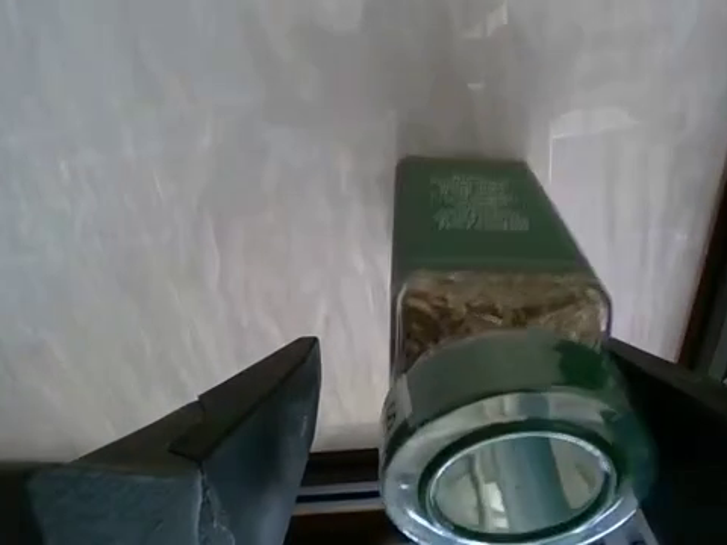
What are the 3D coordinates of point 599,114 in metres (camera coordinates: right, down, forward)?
(0.074, -0.050, 0.147)

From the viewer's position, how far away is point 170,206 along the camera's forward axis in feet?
0.570

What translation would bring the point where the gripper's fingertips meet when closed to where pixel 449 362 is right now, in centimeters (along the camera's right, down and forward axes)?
(-0.8, -0.6, -3.5)

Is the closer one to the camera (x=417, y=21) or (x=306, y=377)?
(x=306, y=377)

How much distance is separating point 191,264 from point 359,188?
0.069 m

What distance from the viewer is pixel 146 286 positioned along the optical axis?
0.629 feet

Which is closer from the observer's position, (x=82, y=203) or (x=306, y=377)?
(x=306, y=377)

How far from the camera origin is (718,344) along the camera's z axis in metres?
0.173

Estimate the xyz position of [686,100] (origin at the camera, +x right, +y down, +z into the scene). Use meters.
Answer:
(0.100, -0.053, 0.142)

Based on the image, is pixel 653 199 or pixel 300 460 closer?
pixel 300 460

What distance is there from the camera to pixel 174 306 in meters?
0.196

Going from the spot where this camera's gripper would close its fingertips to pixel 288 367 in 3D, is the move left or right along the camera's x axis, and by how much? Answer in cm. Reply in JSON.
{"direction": "left", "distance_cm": 3.4}

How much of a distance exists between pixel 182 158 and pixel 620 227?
5.94 inches

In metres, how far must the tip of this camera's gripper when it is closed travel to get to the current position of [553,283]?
0.032

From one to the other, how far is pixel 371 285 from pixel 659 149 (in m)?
0.109

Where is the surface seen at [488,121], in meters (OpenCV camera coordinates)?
(0.039, -0.047, 0.150)

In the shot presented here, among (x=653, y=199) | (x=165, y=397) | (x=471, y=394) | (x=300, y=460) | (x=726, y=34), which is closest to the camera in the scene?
(x=471, y=394)

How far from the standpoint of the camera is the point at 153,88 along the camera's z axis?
0.504 ft

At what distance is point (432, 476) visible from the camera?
6.9 centimetres

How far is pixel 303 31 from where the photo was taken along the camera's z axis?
0.465 ft

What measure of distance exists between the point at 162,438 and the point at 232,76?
117 mm

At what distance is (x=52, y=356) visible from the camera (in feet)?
0.700

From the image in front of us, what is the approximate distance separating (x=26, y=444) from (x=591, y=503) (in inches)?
10.36

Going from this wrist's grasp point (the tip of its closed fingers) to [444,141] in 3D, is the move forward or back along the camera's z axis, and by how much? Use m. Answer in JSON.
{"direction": "forward", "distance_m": 0.047}

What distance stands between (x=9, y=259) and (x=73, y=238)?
2.8 centimetres

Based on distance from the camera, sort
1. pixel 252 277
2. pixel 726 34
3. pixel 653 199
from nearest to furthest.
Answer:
pixel 726 34, pixel 653 199, pixel 252 277

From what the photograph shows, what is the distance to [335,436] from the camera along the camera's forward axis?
0.751ft
